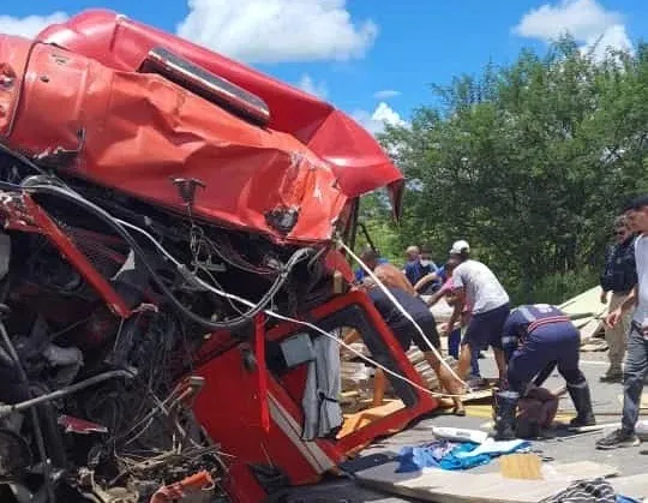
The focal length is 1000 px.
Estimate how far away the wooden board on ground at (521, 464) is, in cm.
612.5
